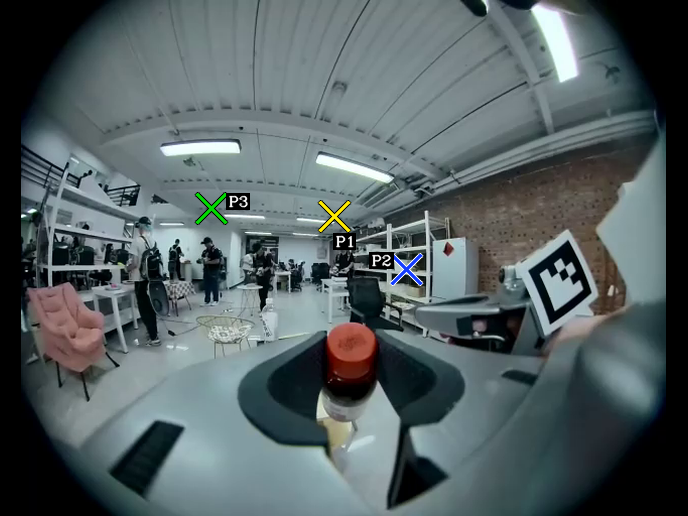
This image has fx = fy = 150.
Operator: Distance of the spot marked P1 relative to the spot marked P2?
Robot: 351 cm
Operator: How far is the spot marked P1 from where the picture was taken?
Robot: 535 cm
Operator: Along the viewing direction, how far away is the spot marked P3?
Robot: 397 cm
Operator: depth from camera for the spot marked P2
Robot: 268 cm
